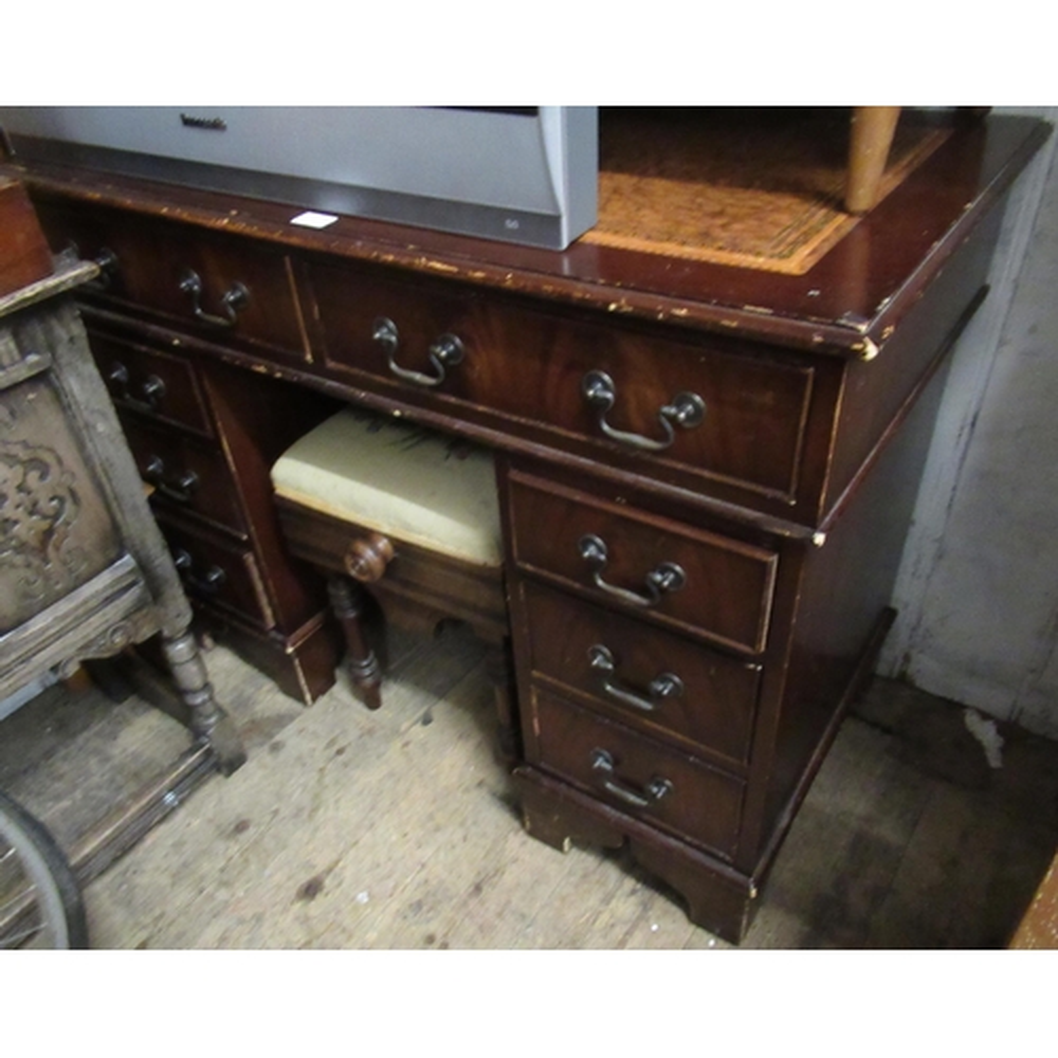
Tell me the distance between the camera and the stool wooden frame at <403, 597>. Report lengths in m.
Roughly 2.3m.
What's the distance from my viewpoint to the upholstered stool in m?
The depth is 2.1m.
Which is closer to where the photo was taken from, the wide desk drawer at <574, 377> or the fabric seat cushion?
The wide desk drawer, I think.
